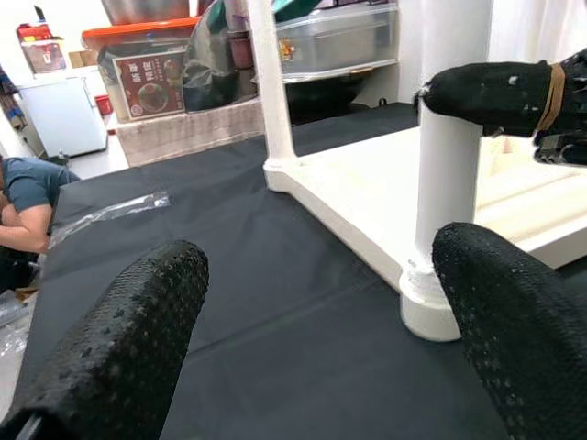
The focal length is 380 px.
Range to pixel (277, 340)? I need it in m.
0.277 metres.
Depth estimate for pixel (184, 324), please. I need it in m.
0.083 metres.
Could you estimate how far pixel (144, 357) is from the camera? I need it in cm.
6.5 centimetres.
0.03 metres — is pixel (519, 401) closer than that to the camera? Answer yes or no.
No.
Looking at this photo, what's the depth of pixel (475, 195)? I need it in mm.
226 millimetres.
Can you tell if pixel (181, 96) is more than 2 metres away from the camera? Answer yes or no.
No.
